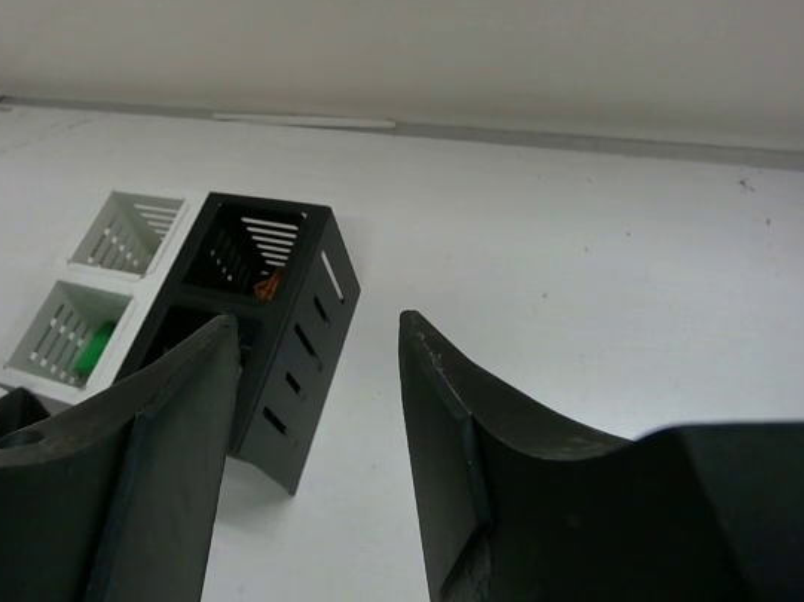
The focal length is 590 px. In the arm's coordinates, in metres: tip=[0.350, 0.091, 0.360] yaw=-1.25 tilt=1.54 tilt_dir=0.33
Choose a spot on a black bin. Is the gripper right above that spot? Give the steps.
Black bin: at (262, 260)
Where the gripper would land: (432, 566)
Offset right in the picture ~ -0.122 m
Offset up in the picture ~ 0.241 m
Picture right, in the arm's axes = (cos(yaw), sin(yaw)) = (cos(-1.25), sin(-1.25)) = (0.315, -0.949)
Picture up, in the arm's axes = (-sin(yaw), cos(yaw)) = (0.949, 0.315)
Move = offset right * picture right + offset up * picture up = -0.122 * (0.315, -0.949) + 0.241 * (0.949, 0.315) = (0.190, 0.192) m
New position = tip + move = (0.350, 0.091) + (0.190, 0.192) = (0.540, 0.283) m
Distance to move = sqrt(0.190**2 + 0.192**2) = 0.270 m
Lined up (within 0.02 m)? 0.270 >= 0.02, so no
